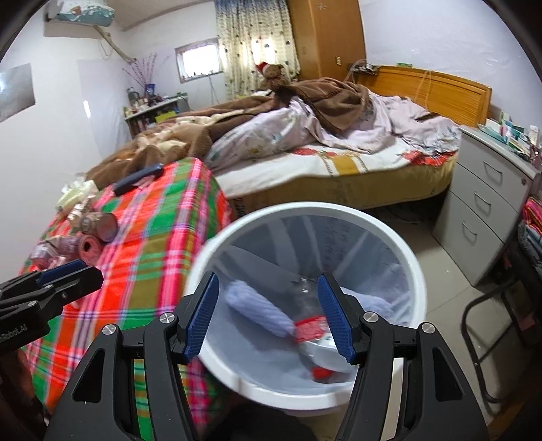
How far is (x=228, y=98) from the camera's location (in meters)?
2.254

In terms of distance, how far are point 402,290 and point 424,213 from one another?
1045 mm

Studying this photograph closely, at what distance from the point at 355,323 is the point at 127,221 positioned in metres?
0.388

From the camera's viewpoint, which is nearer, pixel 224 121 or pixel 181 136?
pixel 224 121

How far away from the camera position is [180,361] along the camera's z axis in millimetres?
62

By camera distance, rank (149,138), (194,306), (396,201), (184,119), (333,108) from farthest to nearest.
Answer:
(184,119) → (149,138) → (333,108) → (396,201) → (194,306)

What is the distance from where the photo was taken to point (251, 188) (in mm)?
615

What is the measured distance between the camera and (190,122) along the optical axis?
102.9cm

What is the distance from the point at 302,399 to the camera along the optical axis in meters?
0.104

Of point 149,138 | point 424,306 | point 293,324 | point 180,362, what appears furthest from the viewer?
point 149,138

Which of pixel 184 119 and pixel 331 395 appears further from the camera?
pixel 184 119

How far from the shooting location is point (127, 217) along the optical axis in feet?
1.105

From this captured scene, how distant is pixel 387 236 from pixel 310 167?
0.454 meters

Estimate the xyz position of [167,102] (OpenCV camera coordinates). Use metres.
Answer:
(-1.104, -1.371, 1.871)

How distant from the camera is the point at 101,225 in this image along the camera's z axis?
0.265 metres

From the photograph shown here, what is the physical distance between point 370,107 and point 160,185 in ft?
3.203

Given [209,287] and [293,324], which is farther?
[293,324]

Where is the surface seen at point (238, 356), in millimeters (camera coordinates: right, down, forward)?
(-26, 130, 176)

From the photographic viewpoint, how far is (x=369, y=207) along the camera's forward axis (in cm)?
68.5

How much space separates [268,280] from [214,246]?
0.112 meters

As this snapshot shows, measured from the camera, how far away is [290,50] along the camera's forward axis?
1.858 meters

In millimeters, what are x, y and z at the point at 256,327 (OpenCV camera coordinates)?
(-11, 134, 251)

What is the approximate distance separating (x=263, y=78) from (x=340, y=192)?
2.289m
